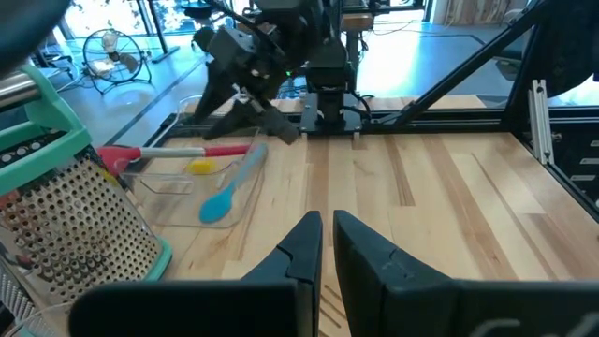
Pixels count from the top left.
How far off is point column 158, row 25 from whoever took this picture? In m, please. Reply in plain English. The range from the camera to point column 158, row 25 is 4.136 meters.
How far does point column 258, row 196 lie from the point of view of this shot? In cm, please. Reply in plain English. From the lens, point column 258, row 196 is about 49.6 centimeters away.
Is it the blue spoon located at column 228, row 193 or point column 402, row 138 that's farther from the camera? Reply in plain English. Comparing point column 402, row 138 and the blue spoon located at column 228, row 193, the more distant object is point column 402, row 138.
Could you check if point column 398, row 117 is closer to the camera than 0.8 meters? Yes
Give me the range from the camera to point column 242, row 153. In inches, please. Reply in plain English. Point column 242, row 153 lies at roughly 22.5 inches from the camera.
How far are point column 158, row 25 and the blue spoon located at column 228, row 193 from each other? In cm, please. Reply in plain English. The actual distance between point column 158, row 25 and the blue spoon located at column 228, row 193 is close to 456.4 centimeters.
